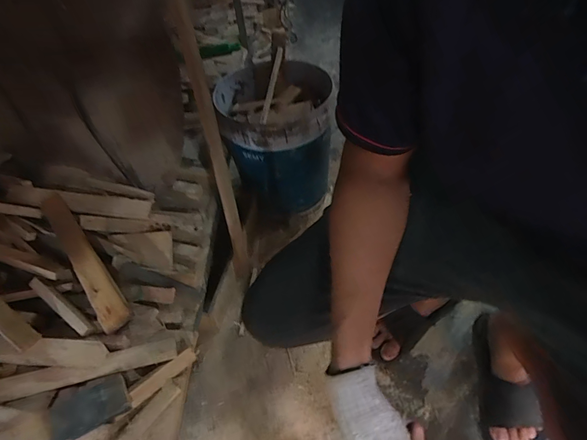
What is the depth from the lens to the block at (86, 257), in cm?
60.4
